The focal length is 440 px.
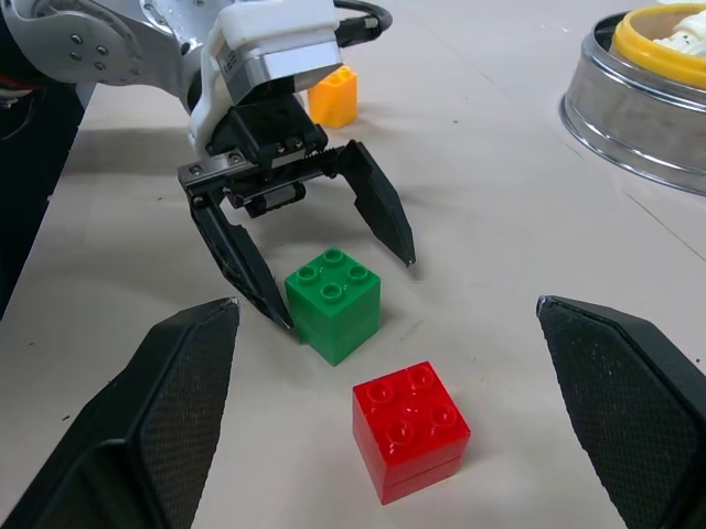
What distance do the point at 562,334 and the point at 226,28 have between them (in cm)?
14.8

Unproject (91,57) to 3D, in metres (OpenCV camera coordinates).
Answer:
(-0.136, -0.110, 0.229)

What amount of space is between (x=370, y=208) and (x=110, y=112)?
0.270 metres

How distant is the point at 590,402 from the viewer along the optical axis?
3.21 inches

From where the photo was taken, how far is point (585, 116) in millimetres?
345

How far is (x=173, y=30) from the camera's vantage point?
0.712 feet

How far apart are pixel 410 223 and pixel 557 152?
0.156 m

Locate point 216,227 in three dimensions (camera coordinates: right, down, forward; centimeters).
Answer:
(-6.0, -1.7, 20.1)

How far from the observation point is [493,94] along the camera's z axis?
0.403 metres

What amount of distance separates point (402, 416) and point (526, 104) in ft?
1.134

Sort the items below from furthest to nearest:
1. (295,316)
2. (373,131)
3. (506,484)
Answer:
(373,131) > (295,316) > (506,484)

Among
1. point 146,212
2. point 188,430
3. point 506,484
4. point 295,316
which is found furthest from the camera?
point 146,212

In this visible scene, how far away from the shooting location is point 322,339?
0.195 metres

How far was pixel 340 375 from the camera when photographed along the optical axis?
0.197m

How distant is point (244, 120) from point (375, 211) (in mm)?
82

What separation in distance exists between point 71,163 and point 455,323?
294mm

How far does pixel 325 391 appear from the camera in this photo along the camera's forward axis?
0.191m

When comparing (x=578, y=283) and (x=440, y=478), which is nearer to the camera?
(x=440, y=478)

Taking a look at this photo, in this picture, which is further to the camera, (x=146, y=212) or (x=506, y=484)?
(x=146, y=212)

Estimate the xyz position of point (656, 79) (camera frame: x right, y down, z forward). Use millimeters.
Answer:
(213, -126, 294)

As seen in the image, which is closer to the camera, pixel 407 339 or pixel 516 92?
pixel 407 339

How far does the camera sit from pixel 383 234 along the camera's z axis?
0.238m

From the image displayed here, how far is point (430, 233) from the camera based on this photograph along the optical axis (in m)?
0.263
